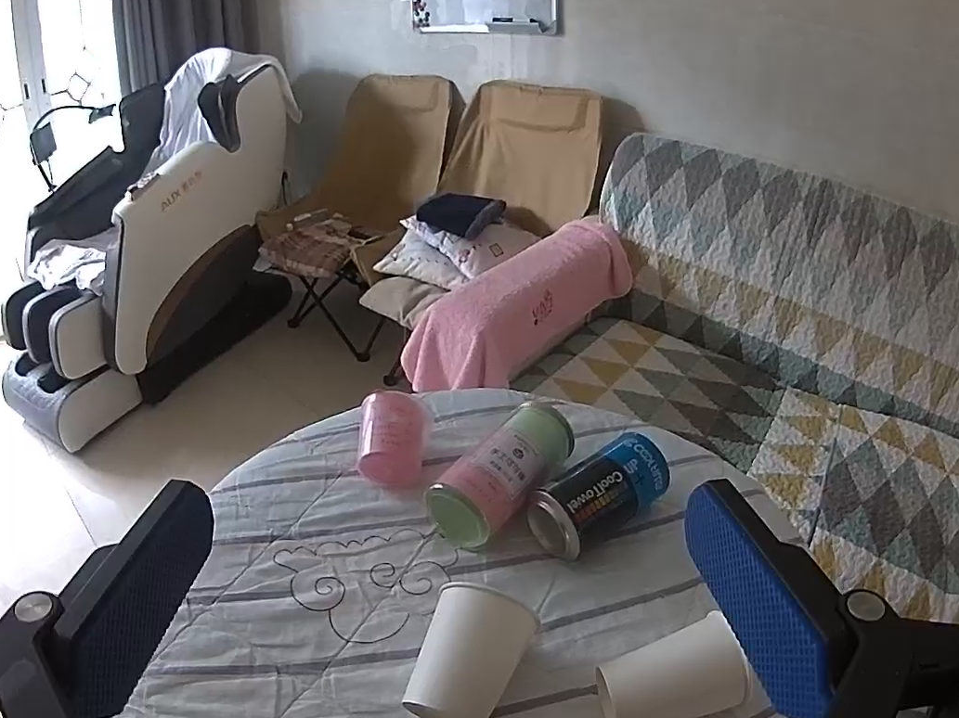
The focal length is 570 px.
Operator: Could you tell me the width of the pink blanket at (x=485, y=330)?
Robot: 210 millimeters
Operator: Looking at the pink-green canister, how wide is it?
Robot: 57 millimeters
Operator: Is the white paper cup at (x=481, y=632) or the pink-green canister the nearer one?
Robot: the white paper cup
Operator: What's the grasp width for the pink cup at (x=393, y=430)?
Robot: 56 millimeters
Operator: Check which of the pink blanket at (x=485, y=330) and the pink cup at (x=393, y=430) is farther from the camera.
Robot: the pink blanket
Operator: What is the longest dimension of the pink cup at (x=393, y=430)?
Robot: 84 millimeters
